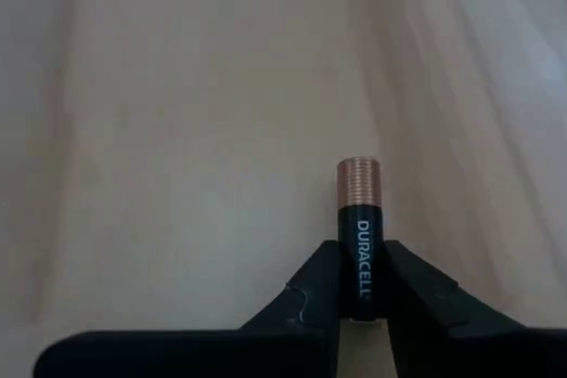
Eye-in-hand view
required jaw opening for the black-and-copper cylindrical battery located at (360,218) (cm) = 1.3
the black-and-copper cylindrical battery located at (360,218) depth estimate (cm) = 9.9
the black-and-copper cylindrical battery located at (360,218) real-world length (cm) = 4.7
